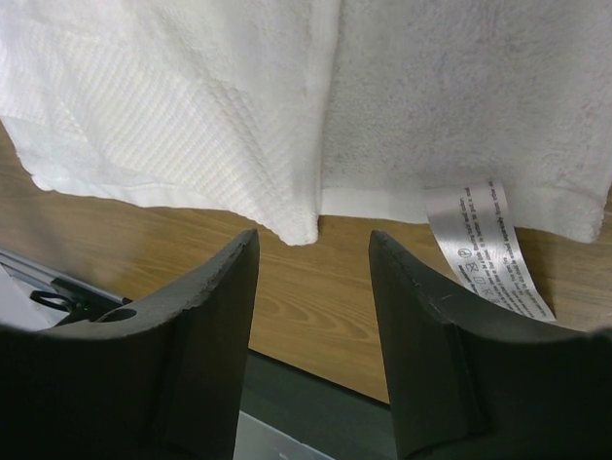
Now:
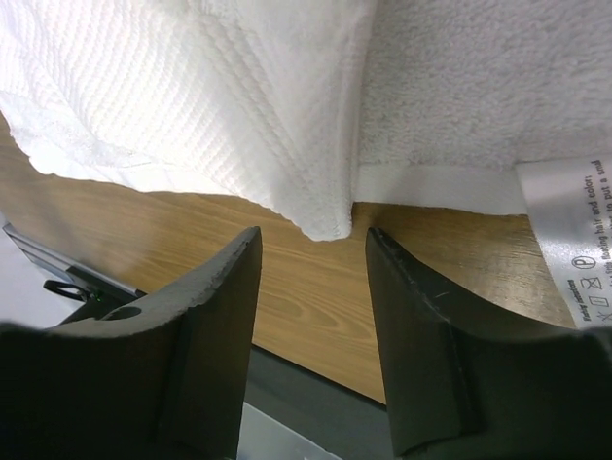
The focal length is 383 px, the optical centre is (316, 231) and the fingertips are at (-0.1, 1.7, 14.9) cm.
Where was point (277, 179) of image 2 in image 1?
[261, 197]
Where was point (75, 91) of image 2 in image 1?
[94, 124]
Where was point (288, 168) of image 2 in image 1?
[270, 189]
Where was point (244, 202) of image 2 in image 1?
[233, 215]
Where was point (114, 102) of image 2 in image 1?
[128, 134]
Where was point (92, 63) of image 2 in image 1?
[112, 104]
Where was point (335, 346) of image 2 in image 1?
[307, 338]
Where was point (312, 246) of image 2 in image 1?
[288, 250]
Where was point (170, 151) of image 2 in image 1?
[173, 174]
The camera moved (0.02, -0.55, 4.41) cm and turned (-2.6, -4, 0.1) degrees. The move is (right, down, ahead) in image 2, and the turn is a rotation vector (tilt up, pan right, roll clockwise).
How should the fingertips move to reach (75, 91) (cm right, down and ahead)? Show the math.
In image 1: (94, 124)
Lens distortion: small
With the camera's turn undone = (94, 124) rotated by (2.6, 4, -0.1) degrees = (126, 110)
Disparity in x = 126 - 75 = 51 px
Pixels from centre = 126 - 316 = -190 px
Depth = (focal length * move right - pixels from centre * move ahead) / disparity = (383 * 0.02 - (-190) * 4.41) / 51 = (7.66 - (-837.9)) / 51 = 845.56 / 51 = 16.6 cm
Right of the camera ~ -10.6 cm
Down from the camera ~ -6.1 cm
From the fingertips = (right, down, depth) - fingertips = (-10.6, -6.1, 16.6) - (-0.1, 1.7, 14.9) = (-10.5, -7.8, 1.7) cm
Between the fingers? no
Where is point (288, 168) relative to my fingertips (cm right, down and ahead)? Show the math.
In image 1: (270, 189)
Lens distortion: small
With the camera's turn undone = (270, 189) rotated by (2.6, 4, -0.1) degrees = (297, 172)
Disparity in x = 297 - 288 = 9 px, too small to triangulate
Depth by eye ~ 13.6 cm
Right of the camera = (x - centre x) * depth / focal length = (288 - 316) * 13.6 / 383 = -1.0 cm
Down from the camera = (y - centre y) * depth / focal length = (168 - 231) * 13.6 / 383 = -2.2 cm
From the fingertips = (right, down, depth) - fingertips = (-1.0, -2.2, 13.6) - (-0.1, 1.7, 14.9) = (-0.9, -3.9, -1.3) cm
Between the fingers? no
